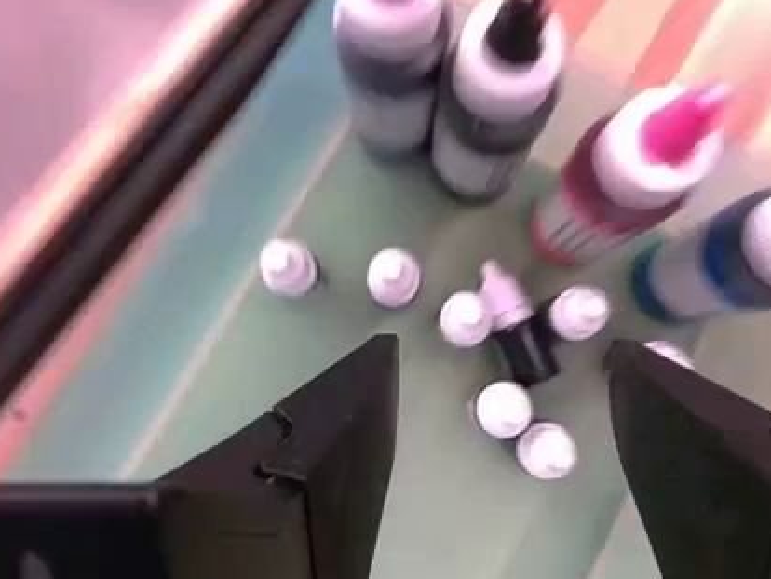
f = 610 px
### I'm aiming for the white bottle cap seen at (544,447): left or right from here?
Right.

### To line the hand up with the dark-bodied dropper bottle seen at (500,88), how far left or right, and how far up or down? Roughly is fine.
Adjust 0 centimeters to the left and 4 centimeters up.

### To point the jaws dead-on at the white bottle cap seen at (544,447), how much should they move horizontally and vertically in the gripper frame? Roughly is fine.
In the tool frame, pointing the fingers straight at the white bottle cap seen at (544,447) calls for a shift of 2 centimeters to the right and 7 centimeters down.

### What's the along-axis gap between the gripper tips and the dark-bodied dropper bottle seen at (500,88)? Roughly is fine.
7 centimeters more.

